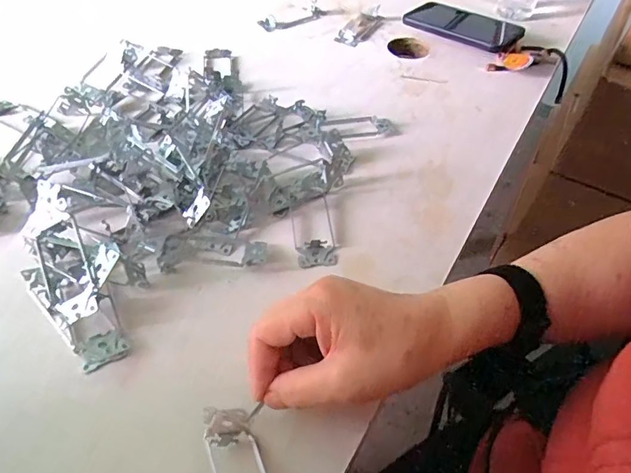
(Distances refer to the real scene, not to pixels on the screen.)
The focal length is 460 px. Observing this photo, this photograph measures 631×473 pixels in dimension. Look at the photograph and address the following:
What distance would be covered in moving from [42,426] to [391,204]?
34.4 cm

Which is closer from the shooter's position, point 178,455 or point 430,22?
point 178,455

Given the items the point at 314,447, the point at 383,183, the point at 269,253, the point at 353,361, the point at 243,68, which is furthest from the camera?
the point at 243,68

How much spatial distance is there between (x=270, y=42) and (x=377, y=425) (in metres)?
0.518

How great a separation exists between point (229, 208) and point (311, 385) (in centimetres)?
20.4

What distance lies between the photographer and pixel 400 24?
2.251 feet

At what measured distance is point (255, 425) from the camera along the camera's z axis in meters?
0.315

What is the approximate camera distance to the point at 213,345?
359 millimetres

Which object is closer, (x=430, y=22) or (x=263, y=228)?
(x=263, y=228)

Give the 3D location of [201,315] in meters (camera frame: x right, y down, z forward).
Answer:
(-0.093, 0.065, 0.376)

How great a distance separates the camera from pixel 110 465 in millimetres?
307

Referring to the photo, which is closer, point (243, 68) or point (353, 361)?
point (353, 361)

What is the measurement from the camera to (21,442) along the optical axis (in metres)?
0.313

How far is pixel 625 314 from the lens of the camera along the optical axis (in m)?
0.312

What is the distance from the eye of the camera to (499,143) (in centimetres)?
52.9

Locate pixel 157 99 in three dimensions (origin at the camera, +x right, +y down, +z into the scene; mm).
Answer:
(-189, -164, 550)

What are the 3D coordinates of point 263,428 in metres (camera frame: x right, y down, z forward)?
(-0.036, 0.131, 0.314)

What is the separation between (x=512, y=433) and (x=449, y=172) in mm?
268

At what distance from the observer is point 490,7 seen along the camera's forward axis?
0.703m

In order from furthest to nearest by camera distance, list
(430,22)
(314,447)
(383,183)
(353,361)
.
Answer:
(430,22), (383,183), (314,447), (353,361)

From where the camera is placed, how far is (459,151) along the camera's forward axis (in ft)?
1.694

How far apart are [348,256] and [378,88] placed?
0.279m

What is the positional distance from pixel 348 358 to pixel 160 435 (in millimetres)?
149
